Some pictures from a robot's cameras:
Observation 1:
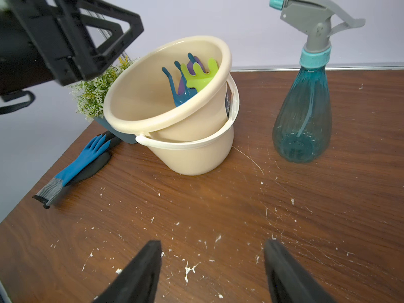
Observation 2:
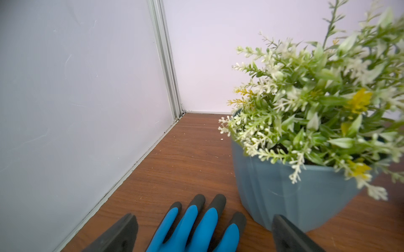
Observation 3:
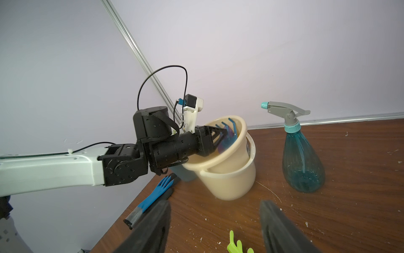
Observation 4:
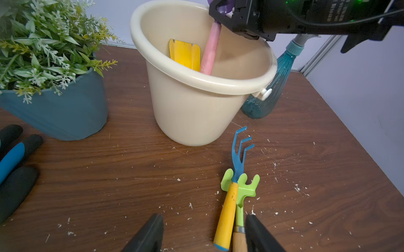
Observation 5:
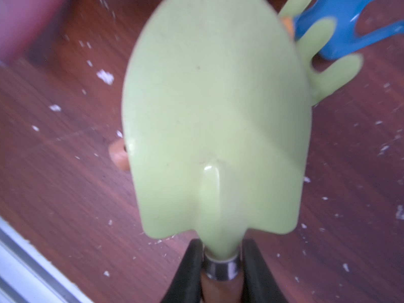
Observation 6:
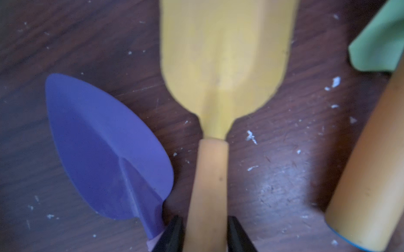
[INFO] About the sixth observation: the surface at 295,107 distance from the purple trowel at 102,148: 13.4 cm
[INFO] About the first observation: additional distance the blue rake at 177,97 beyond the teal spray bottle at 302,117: 10.6 cm
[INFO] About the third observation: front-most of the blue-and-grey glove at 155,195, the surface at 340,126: the surface at 340,126
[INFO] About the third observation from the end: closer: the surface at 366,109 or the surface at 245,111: the surface at 245,111
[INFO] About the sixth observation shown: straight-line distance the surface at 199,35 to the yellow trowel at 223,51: 1.8 cm
